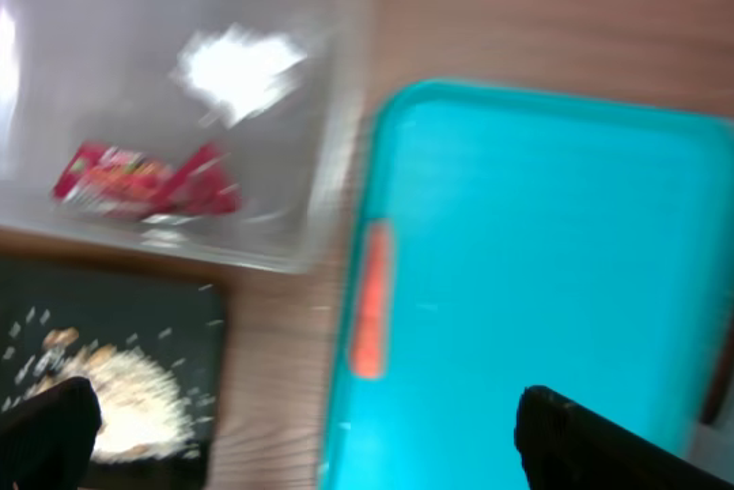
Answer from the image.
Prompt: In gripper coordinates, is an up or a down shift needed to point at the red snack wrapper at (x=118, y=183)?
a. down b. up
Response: a

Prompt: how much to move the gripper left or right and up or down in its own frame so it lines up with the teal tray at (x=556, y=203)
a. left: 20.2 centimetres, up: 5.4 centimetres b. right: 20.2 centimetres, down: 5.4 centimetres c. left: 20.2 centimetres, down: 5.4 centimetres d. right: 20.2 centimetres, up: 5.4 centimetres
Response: b

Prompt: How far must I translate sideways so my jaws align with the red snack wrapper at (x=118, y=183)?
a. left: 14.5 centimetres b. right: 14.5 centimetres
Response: a

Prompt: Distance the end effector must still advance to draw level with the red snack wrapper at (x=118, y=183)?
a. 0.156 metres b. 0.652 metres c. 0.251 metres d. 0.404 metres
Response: c

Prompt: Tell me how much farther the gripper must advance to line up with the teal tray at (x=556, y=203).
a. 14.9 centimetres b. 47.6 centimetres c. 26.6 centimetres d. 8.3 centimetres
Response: c

